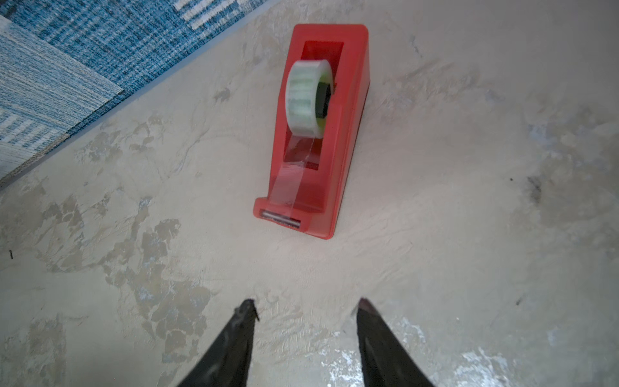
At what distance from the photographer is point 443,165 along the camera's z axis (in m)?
0.190

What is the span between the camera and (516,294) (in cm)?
16.7

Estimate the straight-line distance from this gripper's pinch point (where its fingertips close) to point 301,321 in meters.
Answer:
0.128

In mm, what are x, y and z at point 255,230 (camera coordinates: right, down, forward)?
(-53, 38, 230)

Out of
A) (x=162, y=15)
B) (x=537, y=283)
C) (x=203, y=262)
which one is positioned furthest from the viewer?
(x=162, y=15)

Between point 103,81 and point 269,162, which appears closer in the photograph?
point 269,162

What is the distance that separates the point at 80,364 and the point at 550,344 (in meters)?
0.484

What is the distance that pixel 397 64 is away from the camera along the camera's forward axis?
213 mm

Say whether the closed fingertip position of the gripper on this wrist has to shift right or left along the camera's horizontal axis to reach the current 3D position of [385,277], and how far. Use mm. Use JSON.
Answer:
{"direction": "right", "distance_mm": 70}

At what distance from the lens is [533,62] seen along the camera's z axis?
0.182m

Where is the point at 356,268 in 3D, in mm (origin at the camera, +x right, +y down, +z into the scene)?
(47, 66, 199)

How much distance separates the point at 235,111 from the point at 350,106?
15.1 cm

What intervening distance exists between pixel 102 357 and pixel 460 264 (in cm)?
40.5

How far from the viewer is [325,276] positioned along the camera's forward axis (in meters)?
0.206

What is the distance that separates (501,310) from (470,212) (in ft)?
0.238

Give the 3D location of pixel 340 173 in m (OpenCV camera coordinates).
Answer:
(0.029, -0.015, 0.181)

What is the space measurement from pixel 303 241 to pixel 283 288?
48 millimetres

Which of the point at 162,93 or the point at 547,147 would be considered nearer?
the point at 547,147

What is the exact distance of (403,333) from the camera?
18.3cm

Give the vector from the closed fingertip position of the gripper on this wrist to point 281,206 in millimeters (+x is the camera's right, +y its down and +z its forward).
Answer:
(-17, -41, 59)

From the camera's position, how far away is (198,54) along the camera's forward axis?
11.49 inches

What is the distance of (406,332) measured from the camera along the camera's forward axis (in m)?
0.183

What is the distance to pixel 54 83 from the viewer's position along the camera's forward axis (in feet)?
0.954

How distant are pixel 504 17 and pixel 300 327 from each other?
1.052ft

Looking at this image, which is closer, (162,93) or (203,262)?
(203,262)

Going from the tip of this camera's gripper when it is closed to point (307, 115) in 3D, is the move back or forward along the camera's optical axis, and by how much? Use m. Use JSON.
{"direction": "forward", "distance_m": 0.056}

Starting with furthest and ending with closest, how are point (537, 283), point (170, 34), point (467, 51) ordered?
point (170, 34), point (467, 51), point (537, 283)
